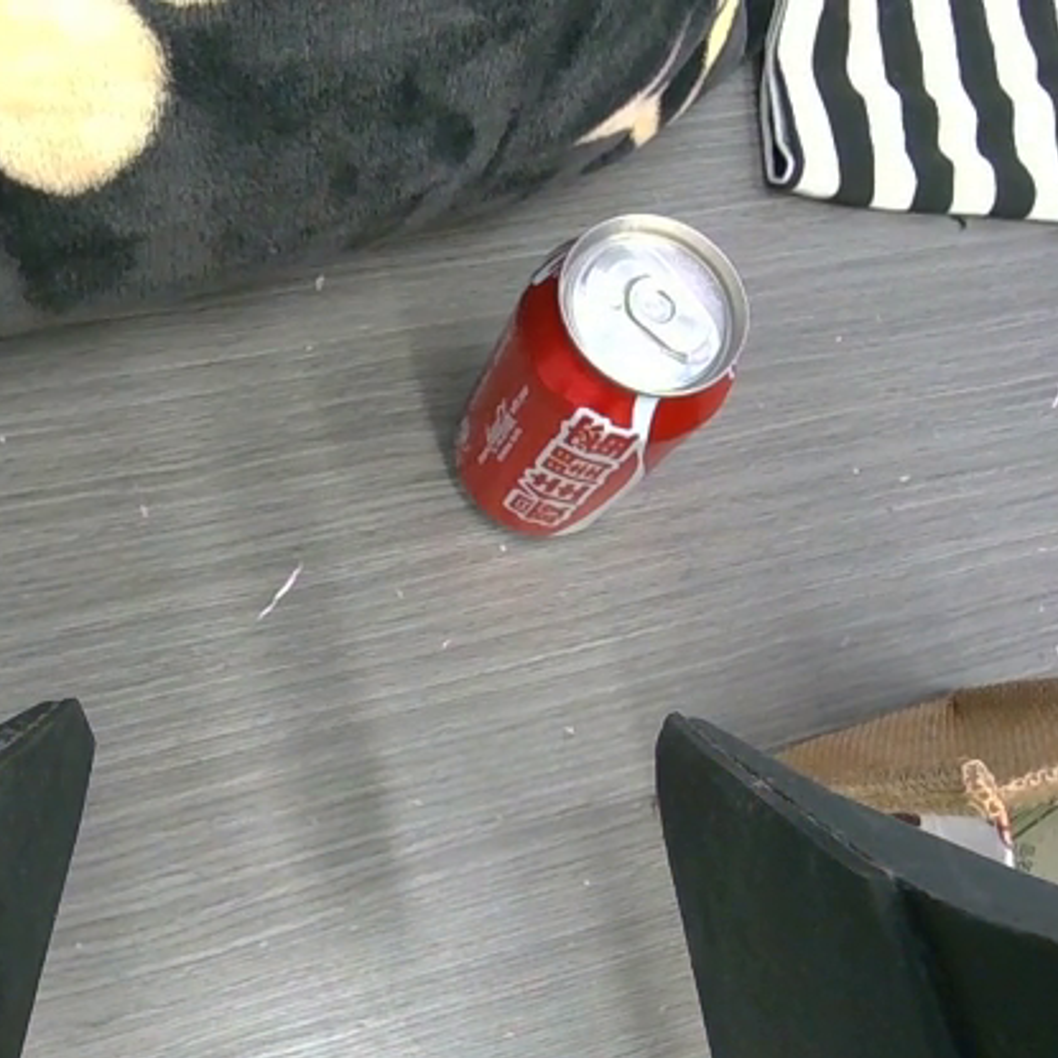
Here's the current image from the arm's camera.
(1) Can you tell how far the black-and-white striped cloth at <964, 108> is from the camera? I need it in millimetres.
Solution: 435 mm
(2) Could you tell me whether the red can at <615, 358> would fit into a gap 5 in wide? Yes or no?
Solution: yes
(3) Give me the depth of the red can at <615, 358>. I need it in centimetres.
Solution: 26.3 cm
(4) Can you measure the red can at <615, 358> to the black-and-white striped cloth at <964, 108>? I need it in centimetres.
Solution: 30.3 cm
